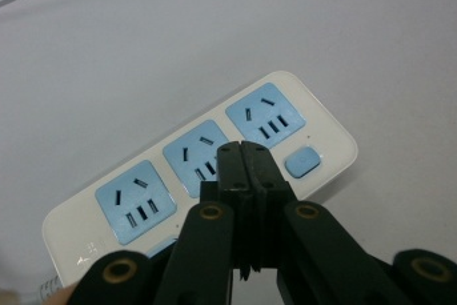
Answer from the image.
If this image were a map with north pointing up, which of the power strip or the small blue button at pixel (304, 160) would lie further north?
the small blue button
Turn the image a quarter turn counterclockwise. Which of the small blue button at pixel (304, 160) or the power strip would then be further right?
the power strip
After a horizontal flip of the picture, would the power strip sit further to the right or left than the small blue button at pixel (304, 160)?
right
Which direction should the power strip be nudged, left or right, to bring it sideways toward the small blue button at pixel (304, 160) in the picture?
right
